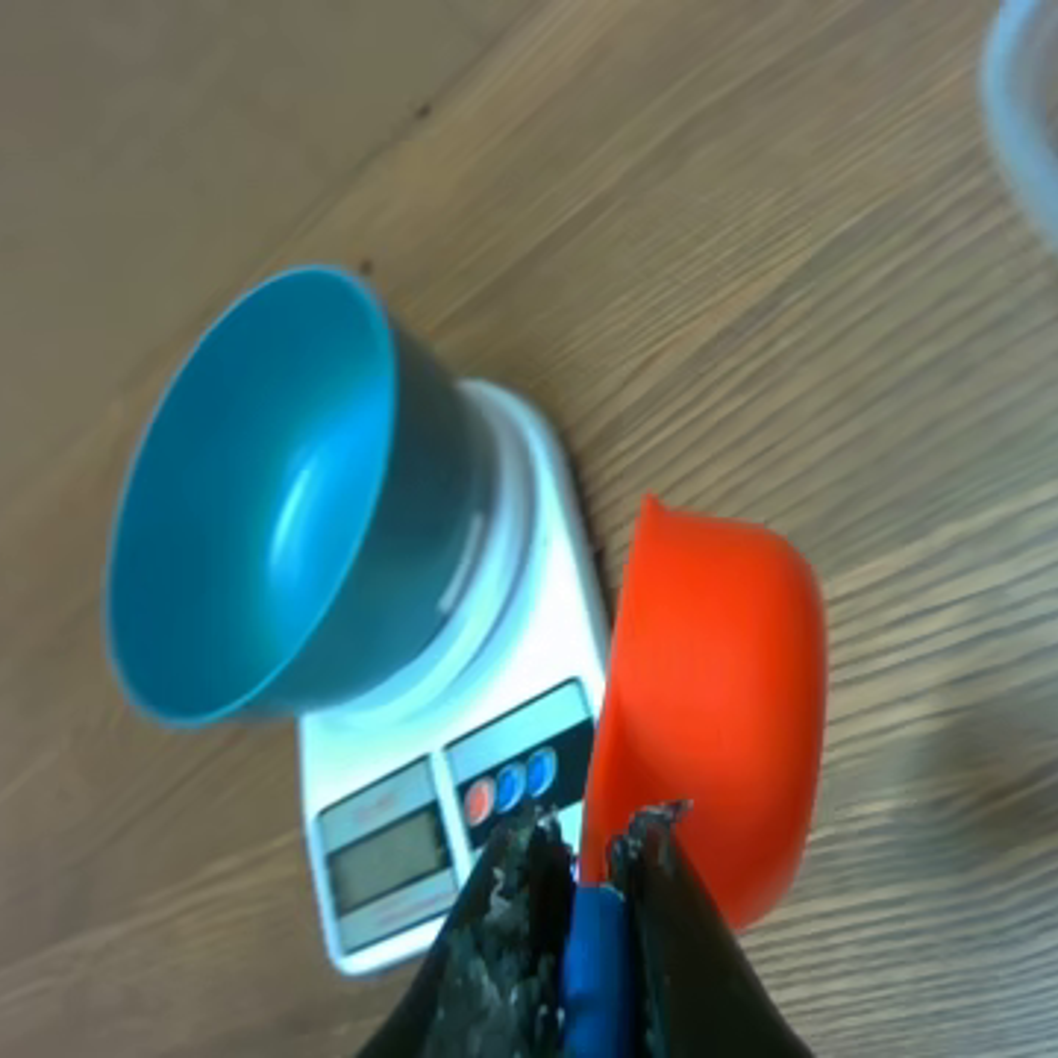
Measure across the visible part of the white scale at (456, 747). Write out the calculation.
Real size ≈ 21.4 cm
Edge pixels: (410, 957), (504, 392)
Apparent size = sqrt((504 - 410)^2 + (957 - 392)^2) = 573 px
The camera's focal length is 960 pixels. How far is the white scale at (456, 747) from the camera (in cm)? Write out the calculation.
Distance = focal length * real size / apparent size = 960 * 21.4 / 573 = 35.9 cm
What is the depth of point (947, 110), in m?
0.327
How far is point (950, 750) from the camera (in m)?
0.264
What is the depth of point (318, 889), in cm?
37.0
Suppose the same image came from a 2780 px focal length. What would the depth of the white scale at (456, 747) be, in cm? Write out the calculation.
Distance = focal length * real size / apparent size = 2780 * 21.4 / 573 = 103.8 cm
